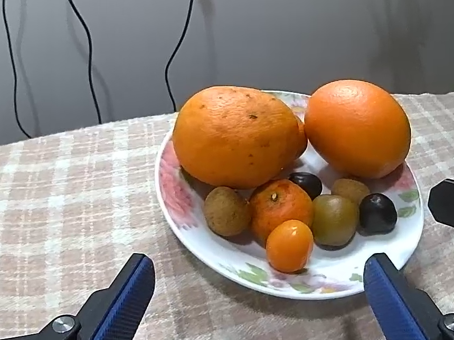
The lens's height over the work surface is 0.172 m.
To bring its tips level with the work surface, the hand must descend 0.055 m.
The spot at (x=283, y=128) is 0.066 m above the work surface.
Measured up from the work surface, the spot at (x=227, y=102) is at 0.076 m.
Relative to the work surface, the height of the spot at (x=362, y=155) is 0.051 m.
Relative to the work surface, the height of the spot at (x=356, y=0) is 0.066 m.
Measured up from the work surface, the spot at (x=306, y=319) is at 0.000 m.
